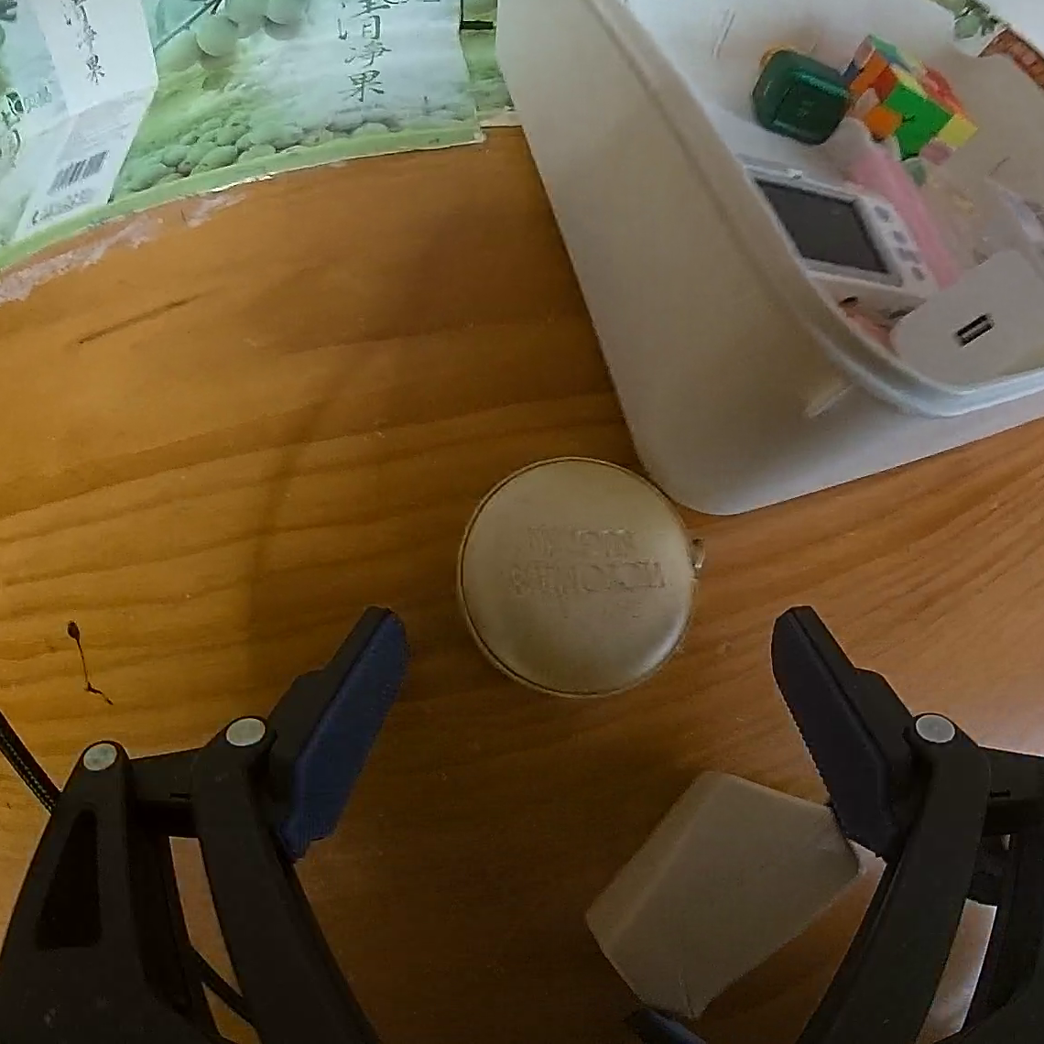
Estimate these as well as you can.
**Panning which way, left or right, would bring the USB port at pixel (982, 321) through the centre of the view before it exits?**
Right.

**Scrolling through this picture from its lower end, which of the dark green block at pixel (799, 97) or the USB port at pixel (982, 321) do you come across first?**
The USB port.

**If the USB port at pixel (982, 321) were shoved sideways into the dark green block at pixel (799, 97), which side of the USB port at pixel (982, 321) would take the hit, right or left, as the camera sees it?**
Left.

